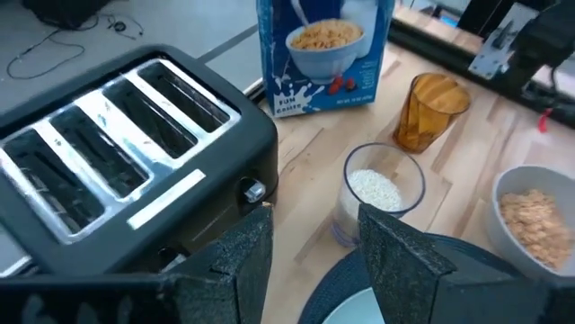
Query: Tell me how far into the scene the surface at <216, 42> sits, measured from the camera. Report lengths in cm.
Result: Around 202.3 centimeters.
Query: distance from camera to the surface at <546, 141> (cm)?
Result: 55.3 centimeters.
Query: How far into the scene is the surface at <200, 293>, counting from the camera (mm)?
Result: Depth: 42 millimeters.
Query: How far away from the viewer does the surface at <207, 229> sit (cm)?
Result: 29.0 centimeters or so.
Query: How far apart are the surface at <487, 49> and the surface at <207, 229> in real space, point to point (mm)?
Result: Around 700 millimeters.
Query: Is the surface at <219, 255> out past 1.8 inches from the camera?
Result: Yes.
